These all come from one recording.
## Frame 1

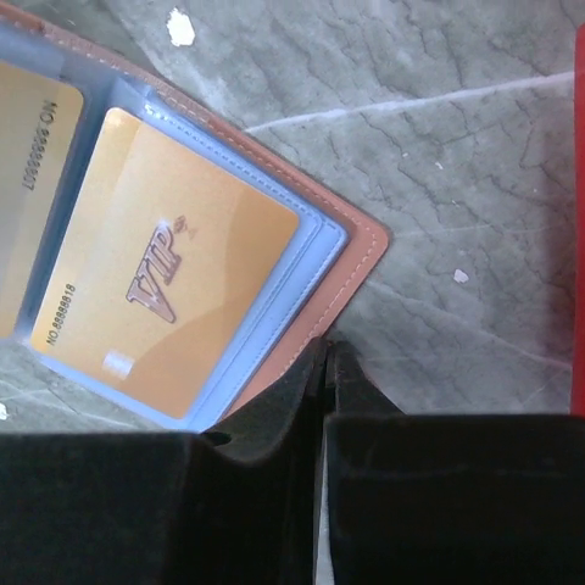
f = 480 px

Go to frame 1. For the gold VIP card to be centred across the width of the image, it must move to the right.
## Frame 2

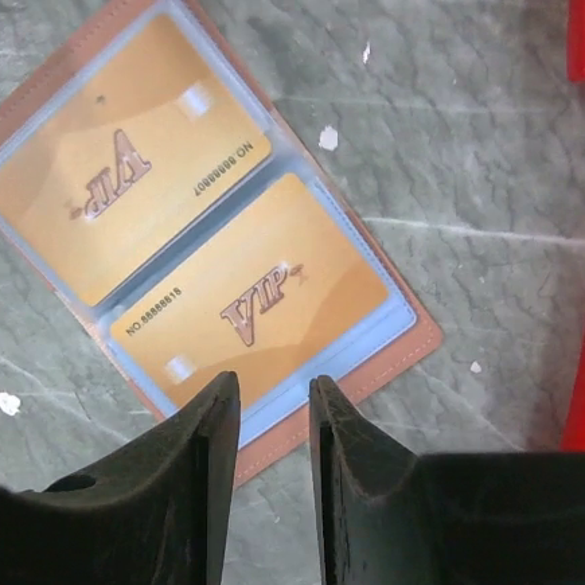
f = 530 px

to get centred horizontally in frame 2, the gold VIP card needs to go right.
